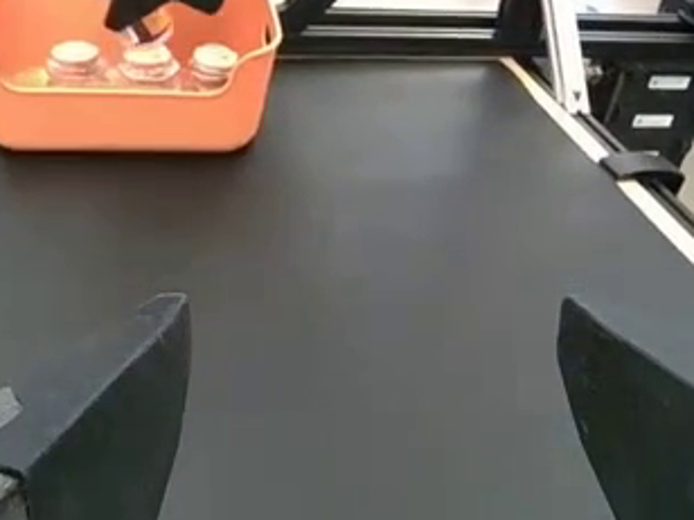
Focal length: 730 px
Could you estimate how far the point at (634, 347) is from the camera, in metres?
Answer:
0.088 m
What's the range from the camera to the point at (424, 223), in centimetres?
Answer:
45.3 cm
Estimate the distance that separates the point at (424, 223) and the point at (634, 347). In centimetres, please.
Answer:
36.6 cm
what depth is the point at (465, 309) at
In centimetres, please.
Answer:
39.5 cm
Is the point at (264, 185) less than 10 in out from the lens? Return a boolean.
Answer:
false
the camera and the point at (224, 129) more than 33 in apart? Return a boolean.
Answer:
false
